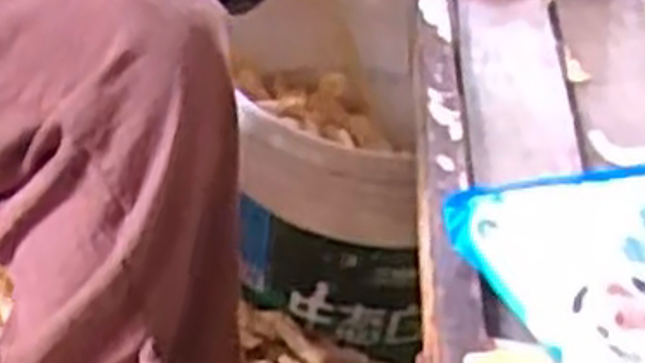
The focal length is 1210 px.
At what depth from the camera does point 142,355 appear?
23.93 inches

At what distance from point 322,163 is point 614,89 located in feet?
0.640

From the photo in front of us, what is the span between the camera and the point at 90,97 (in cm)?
52.6

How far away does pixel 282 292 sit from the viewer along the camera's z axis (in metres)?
0.871

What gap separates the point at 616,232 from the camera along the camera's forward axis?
1.732ft

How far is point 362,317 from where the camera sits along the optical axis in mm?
865

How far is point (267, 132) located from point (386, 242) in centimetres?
11.0

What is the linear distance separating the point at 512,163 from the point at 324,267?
0.824 feet

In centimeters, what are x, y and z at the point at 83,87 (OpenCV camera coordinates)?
(-10.5, -4.1, 53.1)

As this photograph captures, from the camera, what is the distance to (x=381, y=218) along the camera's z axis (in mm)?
793

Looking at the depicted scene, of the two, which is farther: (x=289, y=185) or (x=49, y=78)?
(x=289, y=185)

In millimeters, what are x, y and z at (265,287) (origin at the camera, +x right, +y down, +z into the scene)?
(-42, 78, 878)

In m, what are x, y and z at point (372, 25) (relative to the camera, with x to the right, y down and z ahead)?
(0.040, -0.123, 0.955)

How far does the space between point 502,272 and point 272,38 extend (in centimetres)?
46.3

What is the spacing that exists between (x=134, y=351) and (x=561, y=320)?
23.4 cm

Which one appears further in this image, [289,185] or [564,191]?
[289,185]

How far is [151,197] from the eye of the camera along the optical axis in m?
0.550

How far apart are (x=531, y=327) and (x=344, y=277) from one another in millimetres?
350

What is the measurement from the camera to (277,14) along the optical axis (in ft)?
3.041

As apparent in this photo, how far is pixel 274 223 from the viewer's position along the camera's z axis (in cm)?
84.2
